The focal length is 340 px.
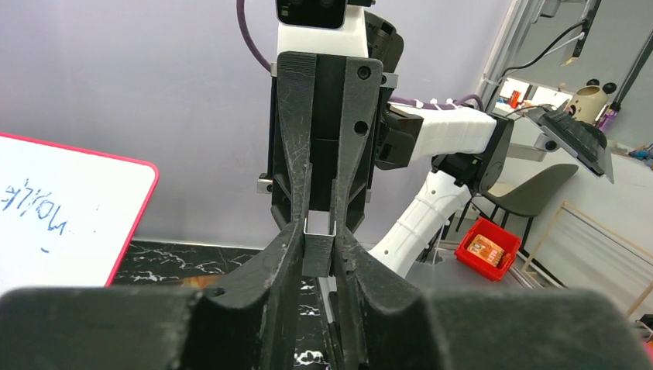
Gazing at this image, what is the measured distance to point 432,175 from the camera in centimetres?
53.2

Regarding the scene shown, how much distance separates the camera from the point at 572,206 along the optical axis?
2.305m

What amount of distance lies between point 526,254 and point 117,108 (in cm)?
280.2

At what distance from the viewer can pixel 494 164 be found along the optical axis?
0.504m

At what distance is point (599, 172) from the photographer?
608 mm

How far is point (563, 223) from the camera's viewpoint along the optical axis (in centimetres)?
234.1

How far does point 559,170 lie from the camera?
2361mm

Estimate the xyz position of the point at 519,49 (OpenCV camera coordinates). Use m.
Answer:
(0.391, -0.275, 0.681)

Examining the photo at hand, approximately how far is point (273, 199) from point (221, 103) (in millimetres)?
487

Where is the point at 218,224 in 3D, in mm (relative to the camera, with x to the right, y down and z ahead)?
(-248, 90, 761)

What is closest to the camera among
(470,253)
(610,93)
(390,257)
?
(390,257)

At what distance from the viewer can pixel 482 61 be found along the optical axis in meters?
0.701

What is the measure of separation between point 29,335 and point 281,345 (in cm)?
5.3

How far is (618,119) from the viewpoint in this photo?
253.9 centimetres

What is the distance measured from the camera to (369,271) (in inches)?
3.53

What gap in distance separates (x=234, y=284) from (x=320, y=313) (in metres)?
0.585

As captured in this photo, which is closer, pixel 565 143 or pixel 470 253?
pixel 565 143

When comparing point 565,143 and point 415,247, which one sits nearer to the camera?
point 415,247

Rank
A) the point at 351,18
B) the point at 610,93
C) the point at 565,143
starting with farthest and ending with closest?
1. the point at 610,93
2. the point at 565,143
3. the point at 351,18

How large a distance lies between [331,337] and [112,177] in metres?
0.438

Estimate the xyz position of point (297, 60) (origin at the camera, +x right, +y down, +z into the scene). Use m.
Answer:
(-0.017, -0.072, 0.193)

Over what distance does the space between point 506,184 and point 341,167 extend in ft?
8.774
